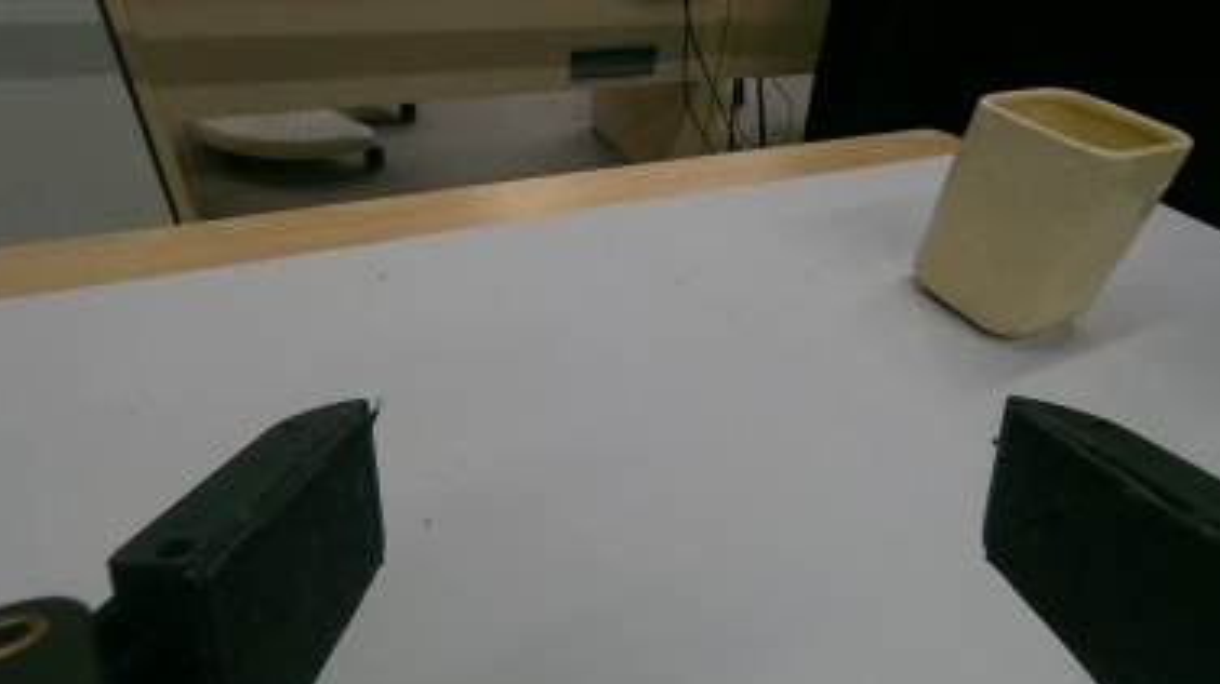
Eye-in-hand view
### will need to grip the cup, how wide is it
In cm, please. Roughly is fine. Tell me briefly.
Edge to edge, the cup spans 10 cm.

### In the real world, how long is the cup in cm? Roughly is fine. Tell me briefly.
Measured end to end, the cup is approximately 14 cm.

### depth of the cup
In cm, please. Roughly is fine. Tell me briefly.
The cup sits 33 cm from the camera.

